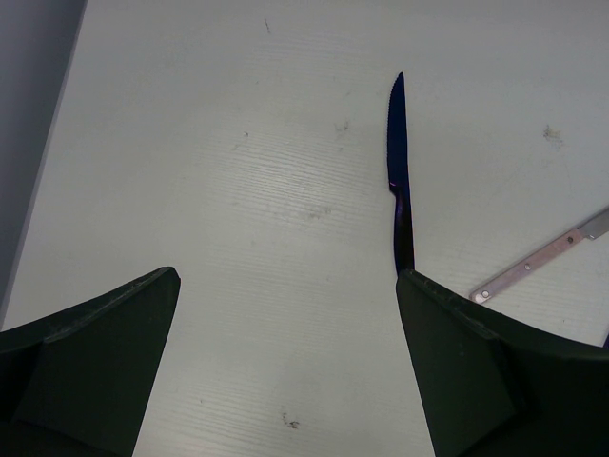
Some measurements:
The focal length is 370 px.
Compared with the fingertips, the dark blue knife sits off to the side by 3.7 inches to the right.
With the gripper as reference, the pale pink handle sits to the right.
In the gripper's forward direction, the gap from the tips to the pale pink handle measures 4.9 inches.
